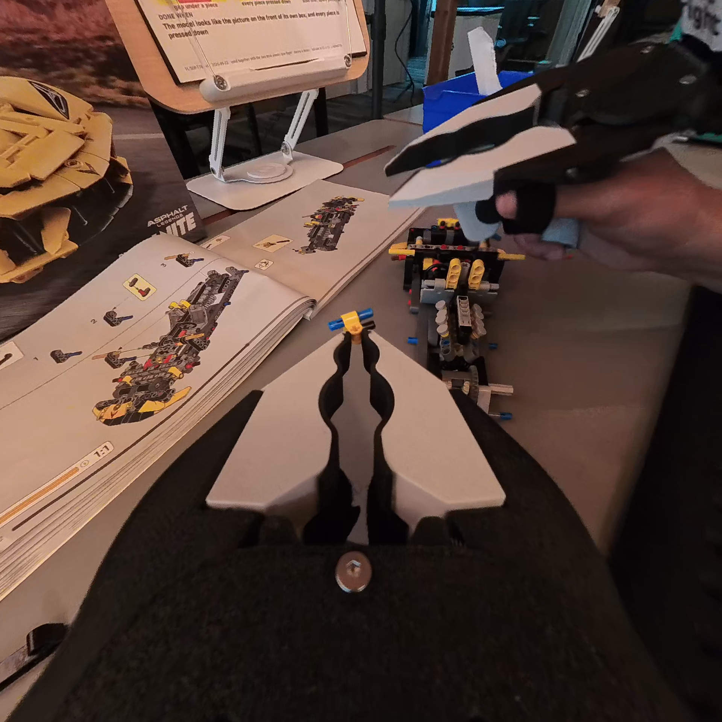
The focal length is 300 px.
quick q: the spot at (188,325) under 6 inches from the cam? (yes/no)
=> no
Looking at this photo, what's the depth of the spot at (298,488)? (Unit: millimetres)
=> 67 millimetres
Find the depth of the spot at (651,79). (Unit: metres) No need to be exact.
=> 0.15 metres
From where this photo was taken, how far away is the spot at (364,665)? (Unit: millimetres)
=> 40 millimetres
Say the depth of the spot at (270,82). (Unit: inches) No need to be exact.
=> 14 inches
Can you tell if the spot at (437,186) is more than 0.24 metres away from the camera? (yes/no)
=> no
